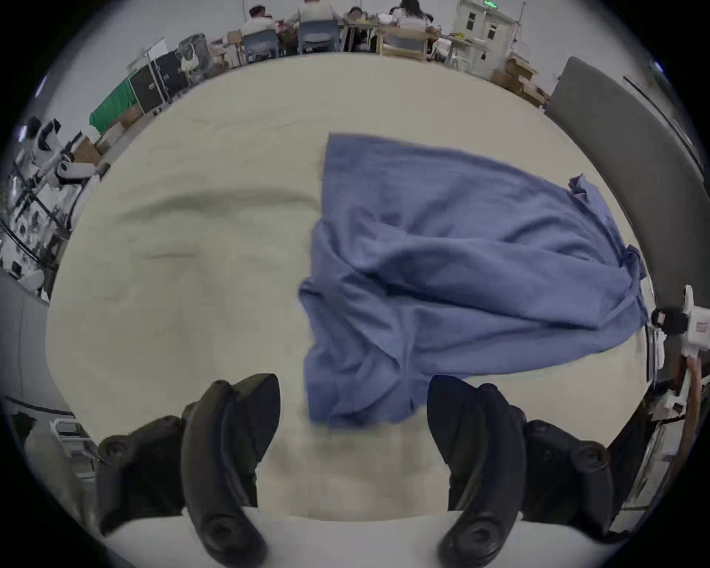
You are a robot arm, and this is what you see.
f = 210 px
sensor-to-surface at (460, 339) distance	14.3 centimetres
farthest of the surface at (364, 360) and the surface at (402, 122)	The surface at (402, 122)
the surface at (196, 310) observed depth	15.1 centimetres
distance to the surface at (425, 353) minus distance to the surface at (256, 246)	-2.9 centimetres
